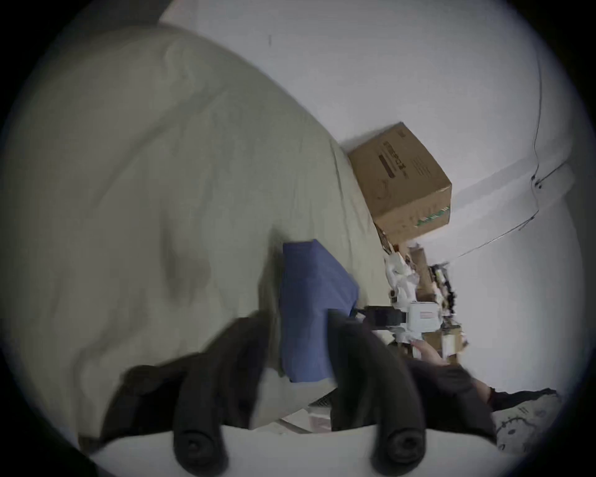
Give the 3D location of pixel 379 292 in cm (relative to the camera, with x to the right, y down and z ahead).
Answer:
(28.2, 18.3, 55.2)

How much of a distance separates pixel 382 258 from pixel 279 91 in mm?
913

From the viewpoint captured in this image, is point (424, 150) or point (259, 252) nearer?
point (259, 252)

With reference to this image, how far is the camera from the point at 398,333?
32.2cm

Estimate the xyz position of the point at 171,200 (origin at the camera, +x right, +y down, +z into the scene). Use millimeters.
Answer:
(-126, -39, 143)

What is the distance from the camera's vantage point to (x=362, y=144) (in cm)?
111.4

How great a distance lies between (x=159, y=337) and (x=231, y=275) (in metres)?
0.093

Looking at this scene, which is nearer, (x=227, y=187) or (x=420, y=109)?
(x=227, y=187)

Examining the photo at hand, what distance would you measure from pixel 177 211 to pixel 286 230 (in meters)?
0.159

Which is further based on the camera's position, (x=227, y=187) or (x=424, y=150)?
(x=424, y=150)

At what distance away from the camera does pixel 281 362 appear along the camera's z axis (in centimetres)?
16.8

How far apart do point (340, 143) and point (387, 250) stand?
78.3 centimetres

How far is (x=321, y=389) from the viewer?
19.1 cm

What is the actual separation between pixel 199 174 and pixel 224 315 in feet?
0.522

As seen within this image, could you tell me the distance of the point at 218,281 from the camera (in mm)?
156

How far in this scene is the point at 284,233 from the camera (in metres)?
0.265

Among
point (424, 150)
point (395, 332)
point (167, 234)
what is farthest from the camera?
point (424, 150)

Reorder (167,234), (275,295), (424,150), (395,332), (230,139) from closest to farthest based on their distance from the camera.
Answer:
(167,234), (275,295), (230,139), (395,332), (424,150)

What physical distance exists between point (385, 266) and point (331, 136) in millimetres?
850

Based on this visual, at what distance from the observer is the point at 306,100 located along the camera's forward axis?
799 millimetres

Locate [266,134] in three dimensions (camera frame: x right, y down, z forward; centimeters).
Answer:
(-7.1, -23.1, 34.4)

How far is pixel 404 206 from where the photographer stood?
810 mm

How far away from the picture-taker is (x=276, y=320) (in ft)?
0.624
